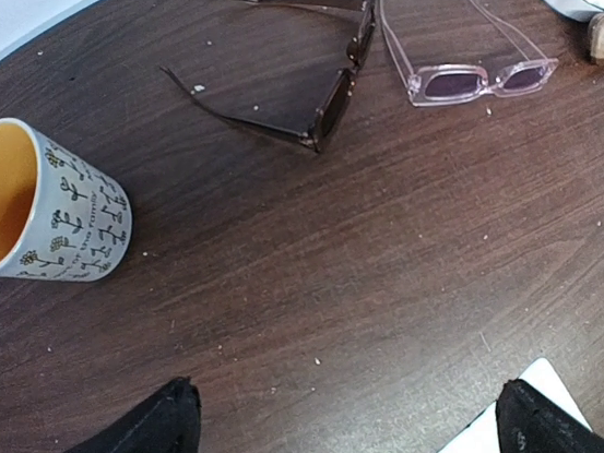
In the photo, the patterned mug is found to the left of the gripper.
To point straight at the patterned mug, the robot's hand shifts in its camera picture up.
